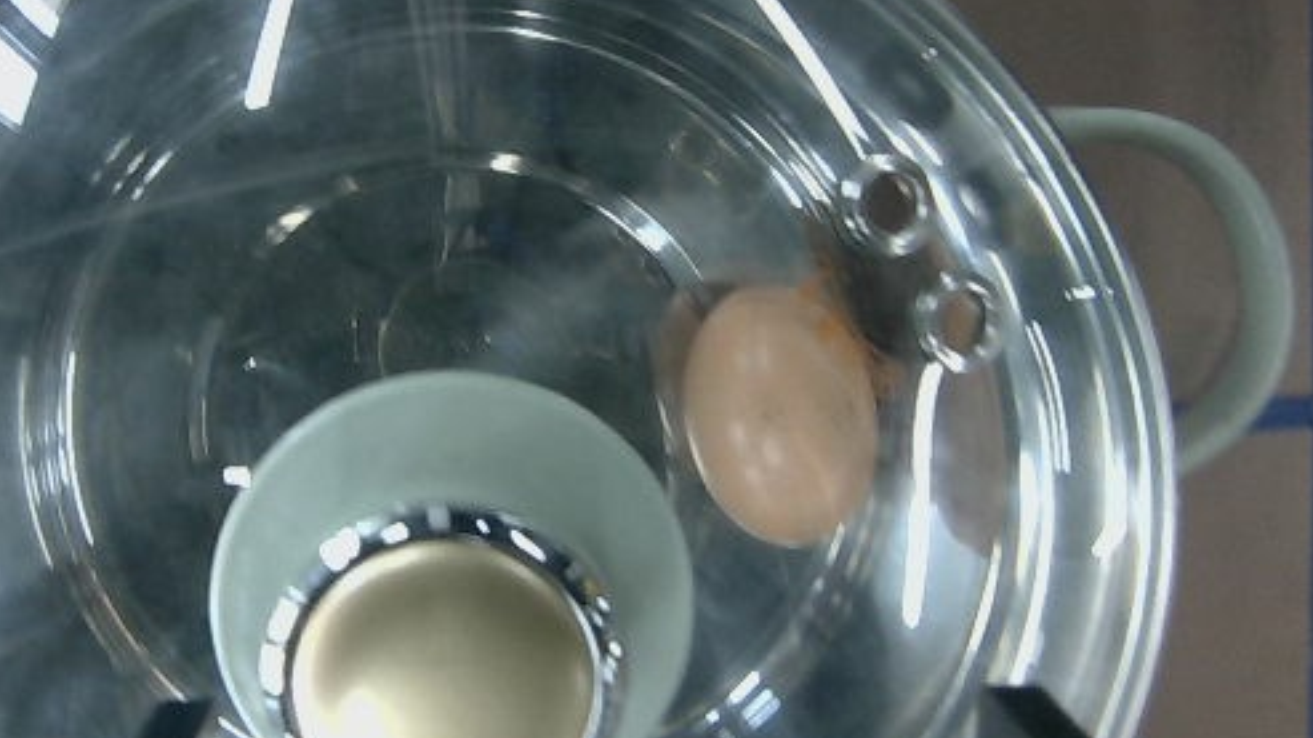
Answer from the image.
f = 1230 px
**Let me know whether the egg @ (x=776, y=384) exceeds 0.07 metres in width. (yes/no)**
No

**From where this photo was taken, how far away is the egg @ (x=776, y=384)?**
Its depth is about 26.4 centimetres.

